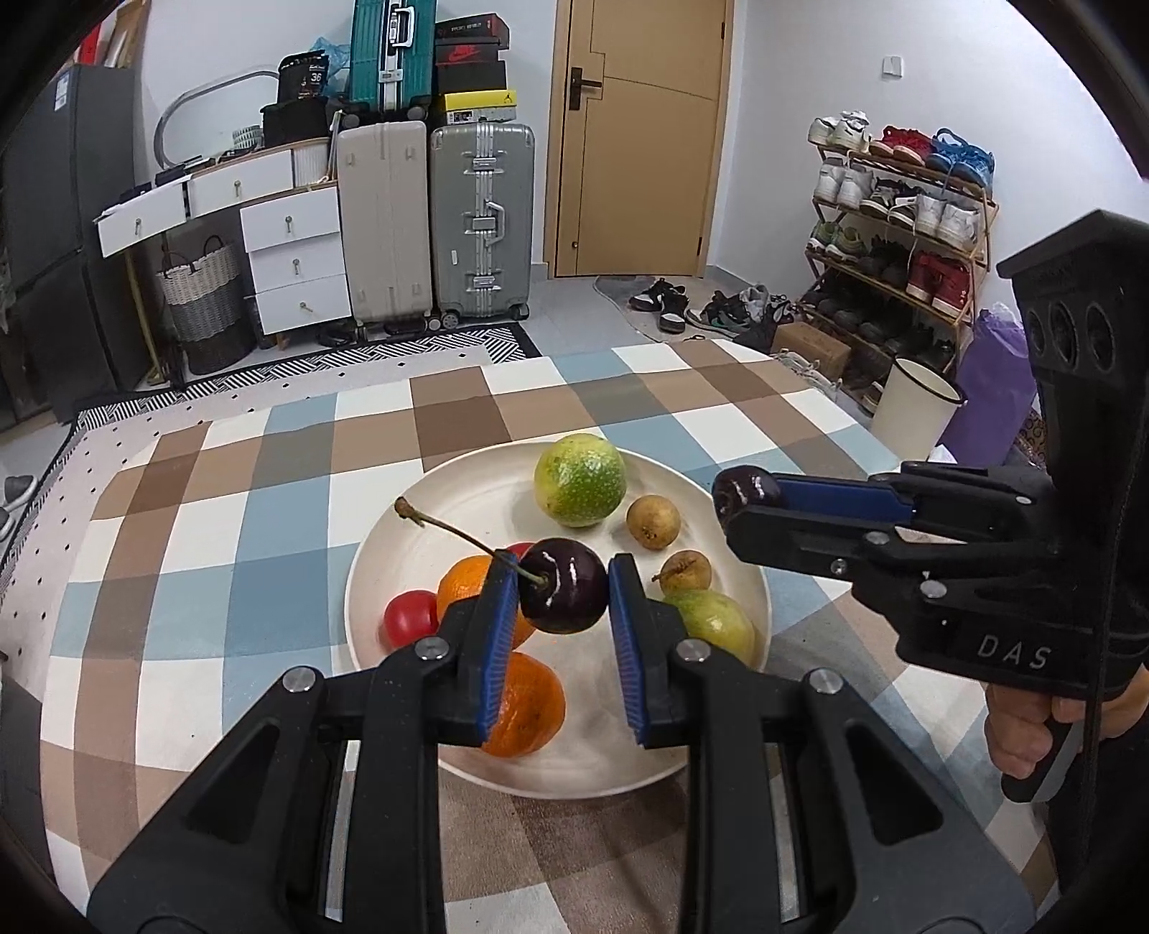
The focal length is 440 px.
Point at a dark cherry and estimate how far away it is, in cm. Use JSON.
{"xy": [572, 601], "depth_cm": 13.3}
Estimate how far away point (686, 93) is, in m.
2.036
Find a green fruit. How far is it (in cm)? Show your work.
Location: (580, 475)
Edges: (546, 514), (613, 446)
Apparent size = √((613 − 546)² + (514 − 446)²) = 95 px
True size ≈ 6.7 cm
Depth = focal length × true size ÷ apparent size = 440 × 6.7 ÷ 95 = 31.0 cm
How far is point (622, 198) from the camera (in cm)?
243.7
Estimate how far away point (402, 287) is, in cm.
180.9
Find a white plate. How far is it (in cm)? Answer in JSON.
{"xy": [485, 494], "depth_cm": 34.6}
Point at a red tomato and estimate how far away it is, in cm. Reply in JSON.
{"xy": [408, 617], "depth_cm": 22.6}
